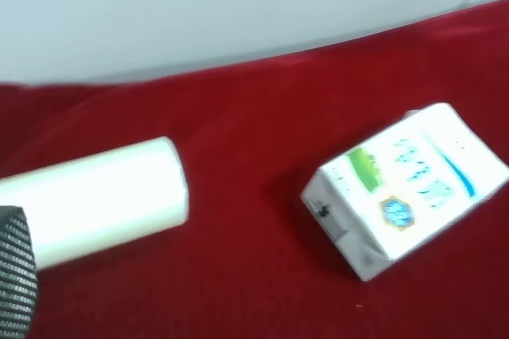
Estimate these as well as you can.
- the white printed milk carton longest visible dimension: 11.3 centimeters
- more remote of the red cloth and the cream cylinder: the red cloth
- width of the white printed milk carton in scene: 6.4 centimeters
